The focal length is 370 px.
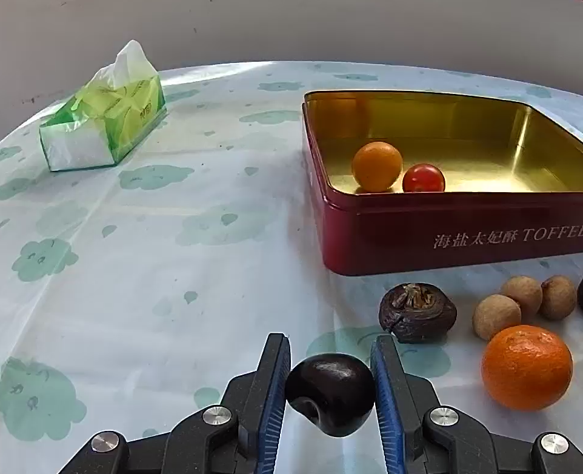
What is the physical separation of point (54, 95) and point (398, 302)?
1000 mm

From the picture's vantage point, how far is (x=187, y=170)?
1.012 feet

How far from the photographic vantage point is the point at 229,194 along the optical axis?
27.5 centimetres

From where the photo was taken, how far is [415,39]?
642 millimetres

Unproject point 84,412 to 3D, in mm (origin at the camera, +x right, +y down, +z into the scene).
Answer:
(-98, 79, 140)

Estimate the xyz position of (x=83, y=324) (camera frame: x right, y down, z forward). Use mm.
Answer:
(-117, 47, 181)

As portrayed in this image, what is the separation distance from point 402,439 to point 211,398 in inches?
3.98

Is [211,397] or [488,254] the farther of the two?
[488,254]

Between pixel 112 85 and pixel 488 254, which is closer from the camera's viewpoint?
pixel 488 254

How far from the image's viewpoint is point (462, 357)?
156 millimetres

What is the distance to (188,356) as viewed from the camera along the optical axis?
0.544 ft

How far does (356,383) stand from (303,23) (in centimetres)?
72.5

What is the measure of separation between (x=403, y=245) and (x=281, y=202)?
0.100 m

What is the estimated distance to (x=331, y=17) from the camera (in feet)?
2.102

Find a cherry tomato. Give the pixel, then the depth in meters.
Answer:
(424,179), 0.241 meters

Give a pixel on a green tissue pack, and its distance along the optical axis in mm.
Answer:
(106,123), 308 mm

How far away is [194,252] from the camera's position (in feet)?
0.737

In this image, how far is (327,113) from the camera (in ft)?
1.063

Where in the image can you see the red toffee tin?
(479, 238)

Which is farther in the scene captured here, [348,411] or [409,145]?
[409,145]
